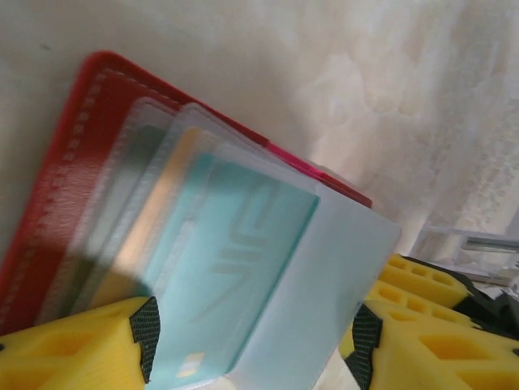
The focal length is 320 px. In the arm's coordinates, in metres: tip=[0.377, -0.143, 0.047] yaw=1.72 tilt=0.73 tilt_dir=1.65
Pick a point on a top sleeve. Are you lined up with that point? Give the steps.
Top sleeve: pixel (349, 269)
Spot straight below the gripper: (215, 276)
Gap right in the image ≈ 0.051 m
Gap up in the image ≈ -0.012 m (measured in the arm's xy plane; from this camera angle, the point appears above the landing spot)
Image right, in the arm's axes = (cos(yaw), sin(yaw)) = (cos(1.72), sin(1.72)) = (-0.149, 0.989)
Image up, in the arm's axes = (-sin(yaw), cos(yaw)) = (-0.989, -0.149)
Move = gap right × image right + gap up × image up = 0.051 × (-0.149, 0.989) + (-0.012) × (-0.989, -0.149) = (0.004, 0.052) m
Target = tip + move = (0.377, -0.143) + (0.004, 0.052) = (0.381, -0.091) m
Distance to move = √(0.004² + 0.052²) = 0.052 m
Lined up (within 0.02 m)? 0.052 ≥ 0.02, so no
